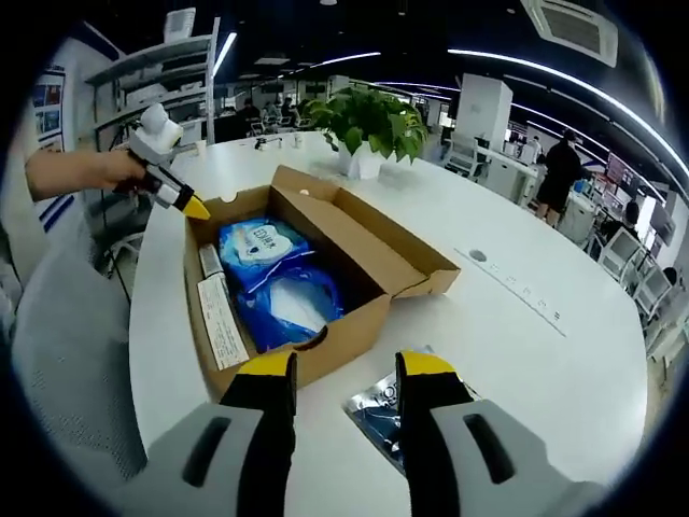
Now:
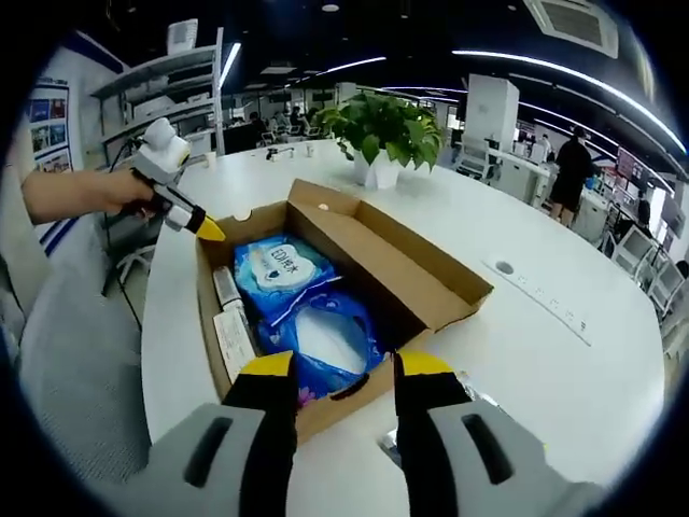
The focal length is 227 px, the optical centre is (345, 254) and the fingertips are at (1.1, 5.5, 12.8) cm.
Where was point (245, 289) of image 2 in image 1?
[228, 262]
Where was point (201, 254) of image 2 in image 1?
[190, 234]
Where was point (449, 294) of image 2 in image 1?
[411, 269]
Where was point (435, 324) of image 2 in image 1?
[392, 290]
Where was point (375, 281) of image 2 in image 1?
[345, 256]
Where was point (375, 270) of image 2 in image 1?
[346, 247]
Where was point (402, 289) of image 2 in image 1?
[368, 263]
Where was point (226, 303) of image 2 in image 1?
[210, 275]
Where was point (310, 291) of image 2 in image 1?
[285, 263]
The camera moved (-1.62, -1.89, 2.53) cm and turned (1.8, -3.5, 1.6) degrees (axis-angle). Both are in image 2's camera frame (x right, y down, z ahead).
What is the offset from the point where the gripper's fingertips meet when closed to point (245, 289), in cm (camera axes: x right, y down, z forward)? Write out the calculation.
In image 1: (228, 262)
Lens distortion: too large to triangulate
Depth by eye ≈ 26.5 cm
Right of the camera ≈ -12.5 cm
Down from the camera ≈ 4.3 cm
Offset = (right, down, depth) - fingertips = (-12.5, 4.3, 26.5) - (1.1, 5.5, 12.8) = (-13.6, -1.2, 13.7) cm
Between the fingers? no
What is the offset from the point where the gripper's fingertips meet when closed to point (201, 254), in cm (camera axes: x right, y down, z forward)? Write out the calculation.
In image 1: (190, 234)
Lens distortion: too large to triangulate
Depth by eye ≈ 26.2 cm
Right of the camera ≈ -19.3 cm
Down from the camera ≈ 0.0 cm
Offset = (right, down, depth) - fingertips = (-19.3, 0.0, 26.2) - (1.1, 5.5, 12.8) = (-20.4, -5.5, 13.4) cm
Between the fingers? no
